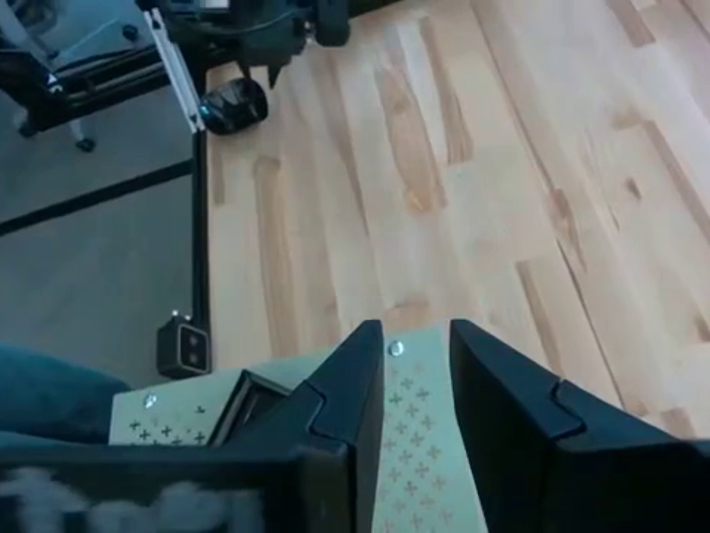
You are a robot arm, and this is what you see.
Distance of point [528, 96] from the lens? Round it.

Approximately 52 cm

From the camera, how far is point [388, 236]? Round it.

Approximately 50 cm

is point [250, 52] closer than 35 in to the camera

Yes

